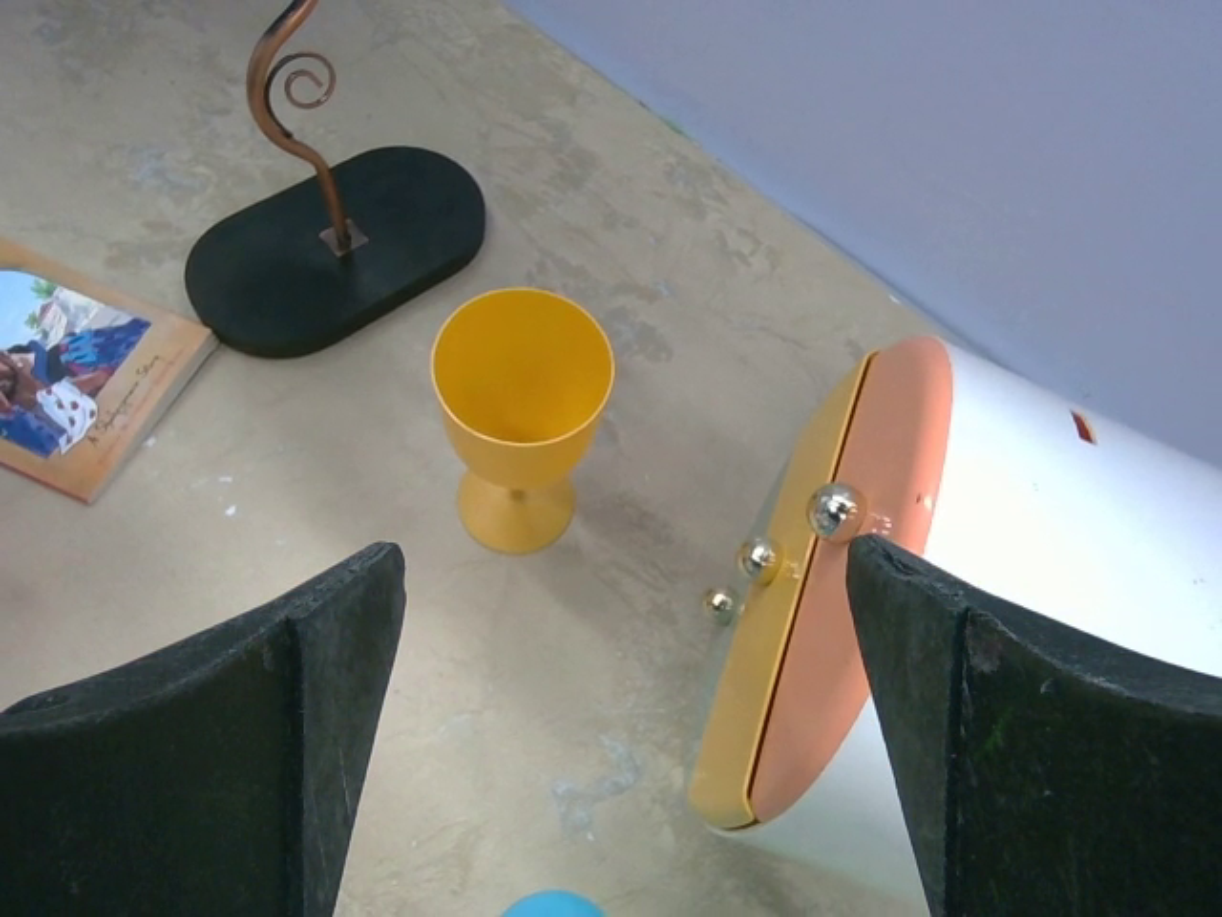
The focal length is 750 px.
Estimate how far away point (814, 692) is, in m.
0.257
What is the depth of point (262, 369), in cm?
49.9
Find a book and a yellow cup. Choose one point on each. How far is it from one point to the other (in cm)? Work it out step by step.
Book: pixel (96, 362), depth ≈ 47.3 cm
Yellow cup: pixel (524, 362), depth ≈ 39.1 cm
Difference across the image ≈ 28.5 cm
Depth difference = 47.3 - 39.1 = 8.2 cm
Straight-line distance = √(difference across the image² + depth difference²) = √(28.5² + 8.2²) = 29.7 cm
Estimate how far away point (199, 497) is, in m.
0.457
